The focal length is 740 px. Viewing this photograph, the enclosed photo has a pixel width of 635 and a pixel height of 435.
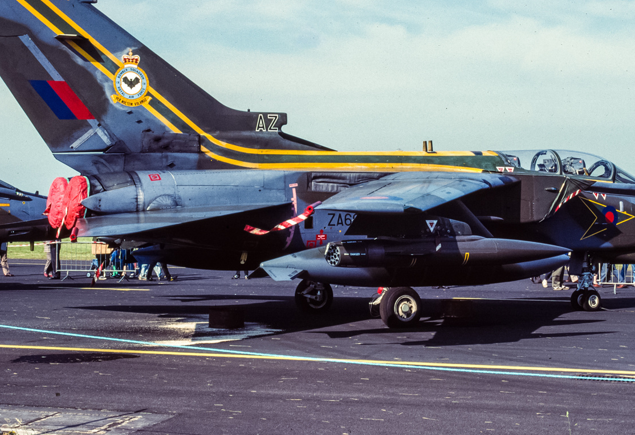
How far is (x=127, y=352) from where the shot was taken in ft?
38.3

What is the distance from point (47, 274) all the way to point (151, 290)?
25.7 ft

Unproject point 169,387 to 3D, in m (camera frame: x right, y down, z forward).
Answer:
(-1.79, 2.05, 9.08)

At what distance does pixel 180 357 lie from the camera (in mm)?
11220

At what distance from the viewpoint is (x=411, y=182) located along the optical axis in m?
14.3

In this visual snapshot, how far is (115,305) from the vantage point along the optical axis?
60.8ft

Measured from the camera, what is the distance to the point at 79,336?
13410 millimetres

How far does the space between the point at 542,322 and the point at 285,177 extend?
607cm

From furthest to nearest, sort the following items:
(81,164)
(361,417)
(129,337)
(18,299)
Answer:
(18,299) → (81,164) → (129,337) → (361,417)

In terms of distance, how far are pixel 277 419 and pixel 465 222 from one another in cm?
788

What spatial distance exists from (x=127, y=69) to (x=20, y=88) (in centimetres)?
223

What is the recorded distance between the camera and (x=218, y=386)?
9137 mm

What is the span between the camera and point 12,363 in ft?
35.0

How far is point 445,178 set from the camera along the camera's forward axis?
14752 mm

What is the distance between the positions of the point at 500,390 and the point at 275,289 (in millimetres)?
15295

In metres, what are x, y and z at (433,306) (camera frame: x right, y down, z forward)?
(2.84, 2.17, 18.22)

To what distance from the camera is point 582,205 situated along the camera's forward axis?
53.4 feet

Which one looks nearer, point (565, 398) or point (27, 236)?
point (565, 398)

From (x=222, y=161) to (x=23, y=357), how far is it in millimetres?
6080

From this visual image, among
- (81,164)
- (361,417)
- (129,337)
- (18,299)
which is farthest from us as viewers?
(18,299)

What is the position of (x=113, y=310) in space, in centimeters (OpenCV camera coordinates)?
(-475, 216, 1744)

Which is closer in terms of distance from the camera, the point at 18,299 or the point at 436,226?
the point at 436,226

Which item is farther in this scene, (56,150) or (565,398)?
(56,150)
